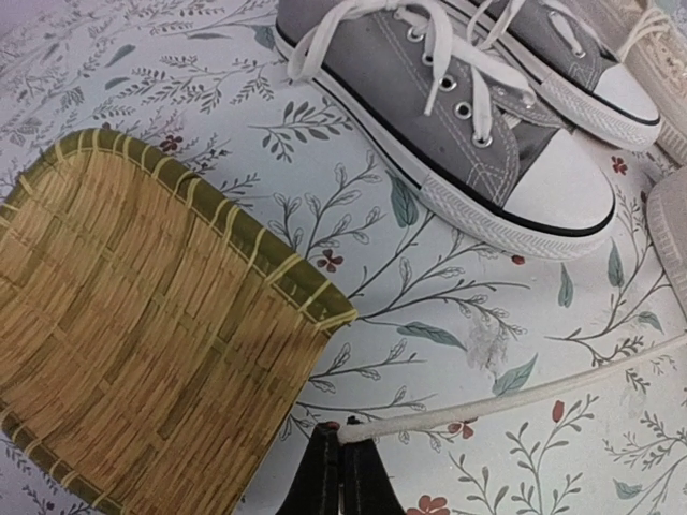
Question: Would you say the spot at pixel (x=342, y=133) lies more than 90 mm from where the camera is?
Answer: Yes.

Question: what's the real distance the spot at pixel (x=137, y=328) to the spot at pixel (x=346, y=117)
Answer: 16.7 cm.

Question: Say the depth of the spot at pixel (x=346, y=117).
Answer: 21.4 cm.

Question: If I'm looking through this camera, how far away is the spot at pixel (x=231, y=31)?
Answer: 24.7 cm.

